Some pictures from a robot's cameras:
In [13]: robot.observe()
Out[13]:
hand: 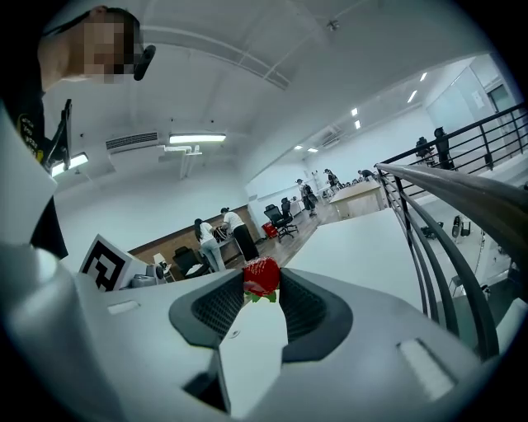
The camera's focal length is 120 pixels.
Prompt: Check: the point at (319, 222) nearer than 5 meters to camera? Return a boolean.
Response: true

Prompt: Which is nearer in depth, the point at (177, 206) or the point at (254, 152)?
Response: It looks like the point at (177, 206) is nearer.

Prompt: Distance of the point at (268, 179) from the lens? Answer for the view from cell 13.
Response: Somewhere near 5.17 meters.

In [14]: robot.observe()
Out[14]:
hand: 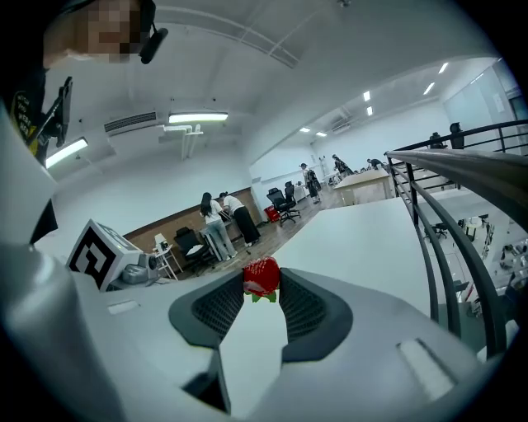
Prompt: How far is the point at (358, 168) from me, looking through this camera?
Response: That's 5.04 meters.

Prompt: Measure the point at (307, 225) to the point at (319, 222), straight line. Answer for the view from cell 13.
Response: Around 0.42 meters.

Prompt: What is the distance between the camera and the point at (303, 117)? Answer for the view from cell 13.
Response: Estimated at 2.28 meters.

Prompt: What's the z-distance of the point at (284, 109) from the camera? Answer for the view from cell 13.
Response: About 2.44 meters from the camera.

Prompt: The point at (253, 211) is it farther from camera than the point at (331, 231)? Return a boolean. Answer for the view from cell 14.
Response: true

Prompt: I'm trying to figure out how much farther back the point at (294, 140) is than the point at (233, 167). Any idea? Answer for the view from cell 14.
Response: Roughly 1.66 meters.

